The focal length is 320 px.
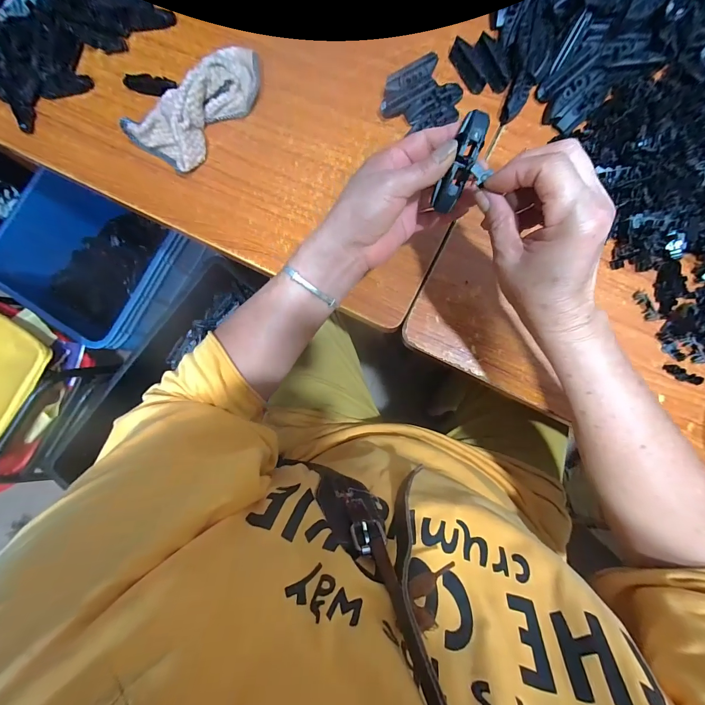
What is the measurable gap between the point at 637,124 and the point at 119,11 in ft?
2.240

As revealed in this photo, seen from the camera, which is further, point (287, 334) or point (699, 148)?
point (699, 148)

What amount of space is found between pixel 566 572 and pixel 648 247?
0.334m

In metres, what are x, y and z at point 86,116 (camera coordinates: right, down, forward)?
(-0.381, -0.338, 0.464)

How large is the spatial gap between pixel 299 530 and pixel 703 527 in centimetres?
27.1

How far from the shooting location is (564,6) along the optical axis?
1.190 feet

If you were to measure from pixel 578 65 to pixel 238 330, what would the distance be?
1.592 feet

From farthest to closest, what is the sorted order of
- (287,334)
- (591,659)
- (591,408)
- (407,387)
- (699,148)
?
(407,387), (699,148), (287,334), (591,408), (591,659)

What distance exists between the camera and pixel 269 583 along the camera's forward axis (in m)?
0.181

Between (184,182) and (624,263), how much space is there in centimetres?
54.0

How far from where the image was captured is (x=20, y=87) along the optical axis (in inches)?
18.11

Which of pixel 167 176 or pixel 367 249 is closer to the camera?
pixel 367 249

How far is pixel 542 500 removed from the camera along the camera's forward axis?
0.404 metres

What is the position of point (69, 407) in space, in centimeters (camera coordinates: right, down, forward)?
(-63.2, 12.3, 72.4)

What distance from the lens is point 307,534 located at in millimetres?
215

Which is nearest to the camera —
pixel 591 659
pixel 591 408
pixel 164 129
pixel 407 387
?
pixel 591 659

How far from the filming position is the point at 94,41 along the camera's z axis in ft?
1.518

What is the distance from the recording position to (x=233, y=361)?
28.8 cm

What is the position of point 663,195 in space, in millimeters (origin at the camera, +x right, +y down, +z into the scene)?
(330, -167, 344)

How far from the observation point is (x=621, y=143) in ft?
1.135

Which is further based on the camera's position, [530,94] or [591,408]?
[530,94]

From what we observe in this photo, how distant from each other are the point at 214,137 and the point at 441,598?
1.816 ft

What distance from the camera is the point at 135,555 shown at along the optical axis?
5.67 inches
